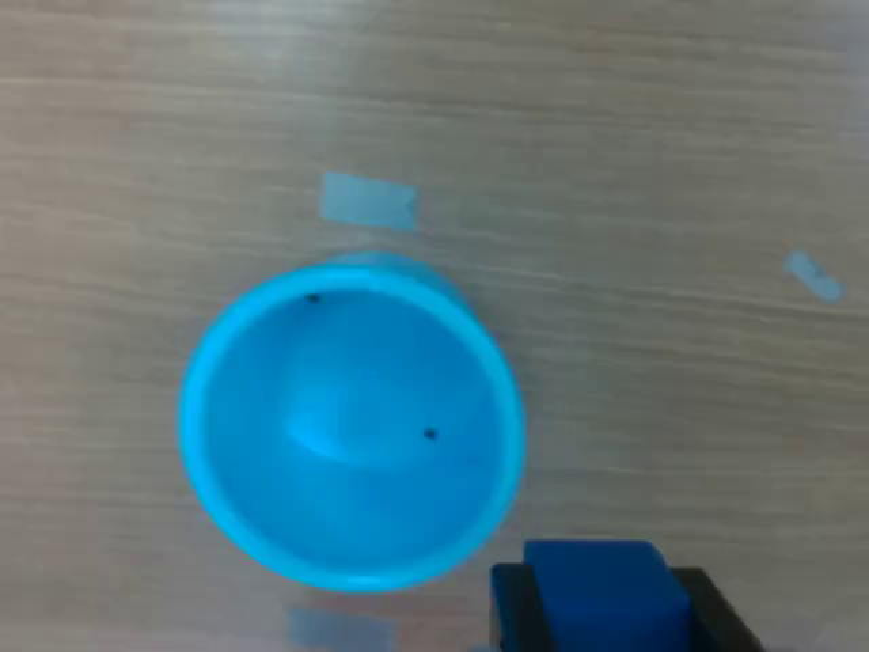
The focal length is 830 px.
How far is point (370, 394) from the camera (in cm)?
30.7
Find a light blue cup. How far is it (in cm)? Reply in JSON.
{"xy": [355, 421], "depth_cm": 31.0}
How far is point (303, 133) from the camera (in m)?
0.288
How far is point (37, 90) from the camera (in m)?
0.286
